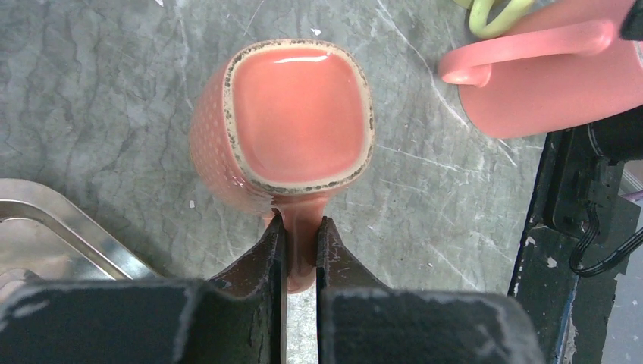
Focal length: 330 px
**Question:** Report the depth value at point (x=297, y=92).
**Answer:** ~10.4 centimetres.

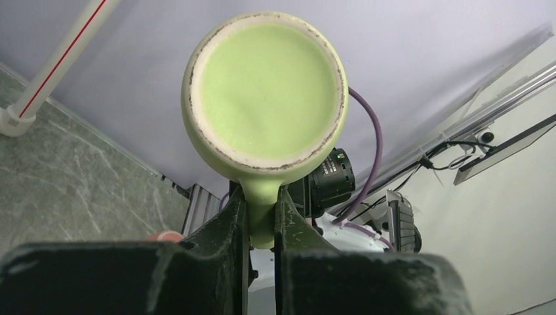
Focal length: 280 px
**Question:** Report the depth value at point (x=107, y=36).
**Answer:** ~52.0 centimetres.

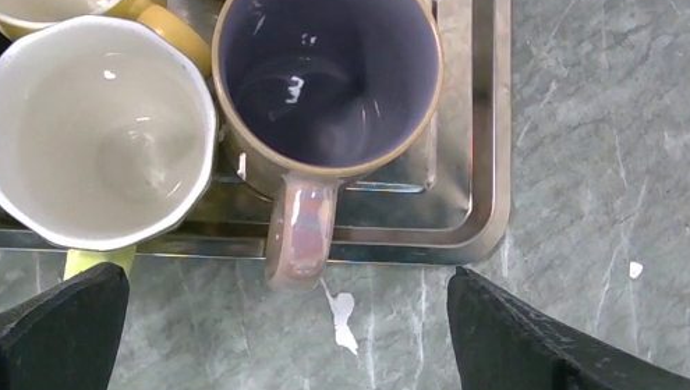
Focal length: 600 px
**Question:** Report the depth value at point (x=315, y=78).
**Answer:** ~30.9 centimetres.

